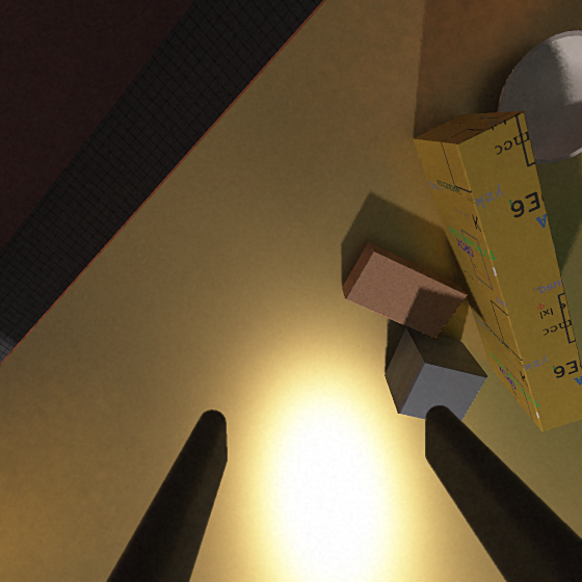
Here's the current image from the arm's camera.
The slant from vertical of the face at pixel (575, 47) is 35 degrees.
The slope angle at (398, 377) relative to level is 90 degrees.
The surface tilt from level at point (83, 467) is 0 degrees.
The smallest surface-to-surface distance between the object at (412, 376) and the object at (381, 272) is 0.007 m.
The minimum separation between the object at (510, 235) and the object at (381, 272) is 0.005 m.
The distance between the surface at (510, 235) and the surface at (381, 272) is 0.103 m.
